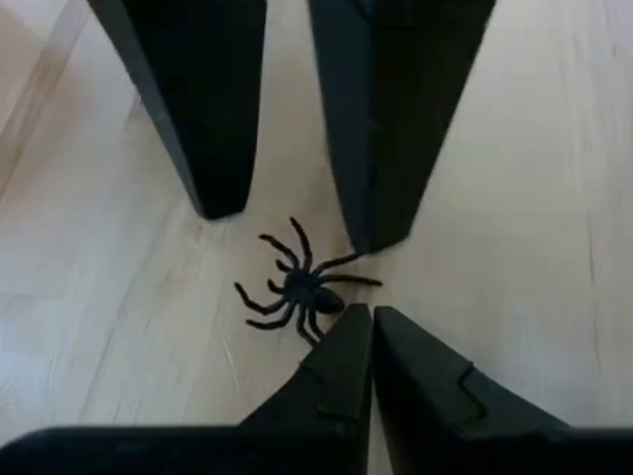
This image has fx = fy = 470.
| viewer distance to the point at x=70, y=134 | 13.9 cm |
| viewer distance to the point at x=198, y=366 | 10.7 cm |
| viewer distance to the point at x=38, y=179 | 13.4 cm |
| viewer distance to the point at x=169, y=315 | 11.3 cm |
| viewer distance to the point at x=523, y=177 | 11.3 cm |
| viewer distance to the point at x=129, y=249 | 12.1 cm |
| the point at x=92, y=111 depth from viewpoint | 14.2 cm |
